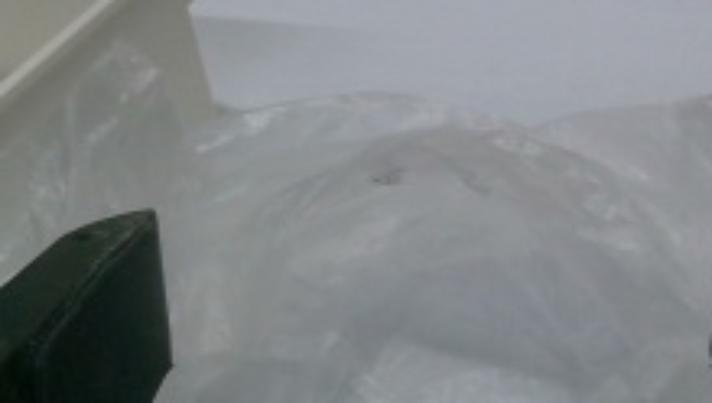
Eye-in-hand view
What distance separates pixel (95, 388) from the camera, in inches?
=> 3.1 inches
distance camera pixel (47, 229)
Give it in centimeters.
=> 22.5 centimeters
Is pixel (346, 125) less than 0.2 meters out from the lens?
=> nope
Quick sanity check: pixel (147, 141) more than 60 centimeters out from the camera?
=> nope
